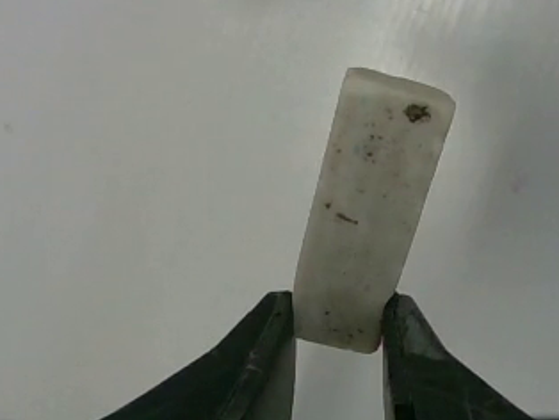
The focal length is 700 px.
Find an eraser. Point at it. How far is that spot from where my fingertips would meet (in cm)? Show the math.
Where the fingertips would meet: at (337, 310), depth ≈ 14.9 cm
Eraser: at (392, 121), depth ≈ 12.3 cm
Ahead = object depth - fingertip depth = 12.3 - 14.9 = -2.6 cm
Right of the fingertips ≈ 1.1 cm
Down from the fingertips ≈ -3.6 cm
Distance = √(ahead² + right² + down²) = √((-2.6)² + 1.1² + (-3.6)²) = 4.6 cm
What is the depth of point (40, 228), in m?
0.343
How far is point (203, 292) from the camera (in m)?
0.342
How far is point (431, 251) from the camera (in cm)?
33.9
